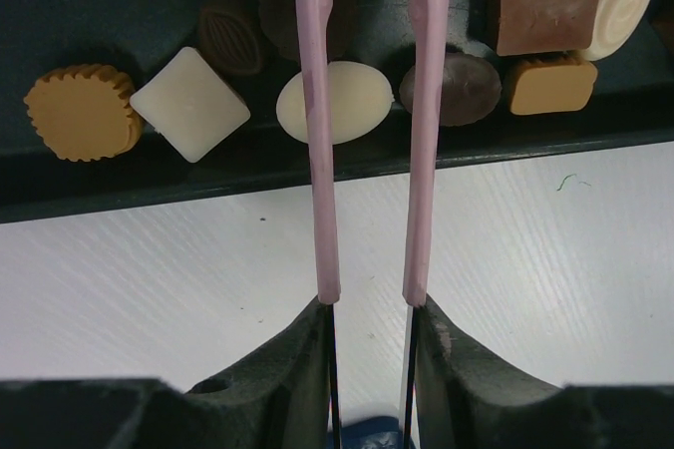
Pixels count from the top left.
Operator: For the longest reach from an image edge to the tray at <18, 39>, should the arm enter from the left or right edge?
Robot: right
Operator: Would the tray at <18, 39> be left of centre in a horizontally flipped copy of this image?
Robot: no
